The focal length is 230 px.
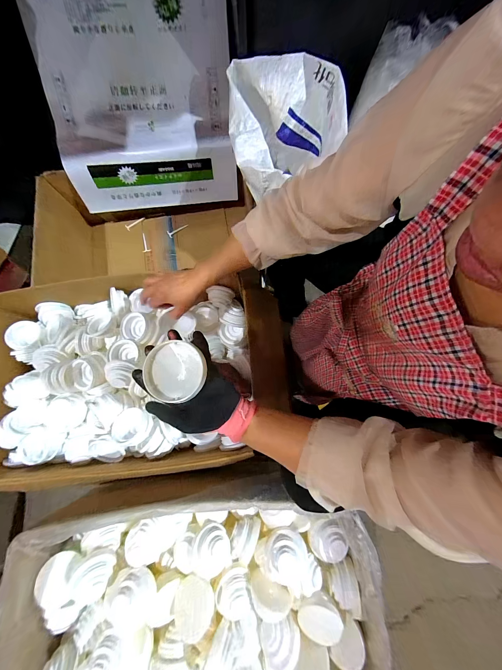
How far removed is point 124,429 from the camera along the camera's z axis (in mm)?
569

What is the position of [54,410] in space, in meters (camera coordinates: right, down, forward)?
(-0.518, 0.198, 0.605)

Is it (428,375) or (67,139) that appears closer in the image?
(428,375)

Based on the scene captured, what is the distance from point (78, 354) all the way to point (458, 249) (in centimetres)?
78.3

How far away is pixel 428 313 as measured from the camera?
0.223 metres

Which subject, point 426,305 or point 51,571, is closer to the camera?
point 426,305

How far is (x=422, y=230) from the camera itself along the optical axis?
223 mm

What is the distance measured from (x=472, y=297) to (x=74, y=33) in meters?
1.241

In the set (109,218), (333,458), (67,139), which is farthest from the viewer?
(109,218)

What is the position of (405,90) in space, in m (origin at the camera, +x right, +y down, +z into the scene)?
(0.135, -0.213, 0.200)

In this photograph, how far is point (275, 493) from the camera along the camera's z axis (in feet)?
1.531

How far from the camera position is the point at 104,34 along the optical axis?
684 mm

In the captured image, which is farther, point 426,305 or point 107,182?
point 107,182

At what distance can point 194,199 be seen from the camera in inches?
36.44

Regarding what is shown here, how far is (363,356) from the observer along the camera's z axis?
417 millimetres

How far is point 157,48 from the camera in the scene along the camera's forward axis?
74.0cm

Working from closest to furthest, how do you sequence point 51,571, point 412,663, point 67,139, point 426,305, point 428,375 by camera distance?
point 426,305 < point 428,375 < point 51,571 < point 412,663 < point 67,139

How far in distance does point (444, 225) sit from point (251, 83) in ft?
2.596

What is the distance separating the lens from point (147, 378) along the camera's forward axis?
1.086 feet

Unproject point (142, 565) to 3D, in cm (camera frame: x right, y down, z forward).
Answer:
(-23.8, 50.7, 50.5)

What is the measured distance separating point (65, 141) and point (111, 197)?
17.7 cm

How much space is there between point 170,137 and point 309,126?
0.452 metres

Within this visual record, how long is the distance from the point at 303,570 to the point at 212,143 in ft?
3.961
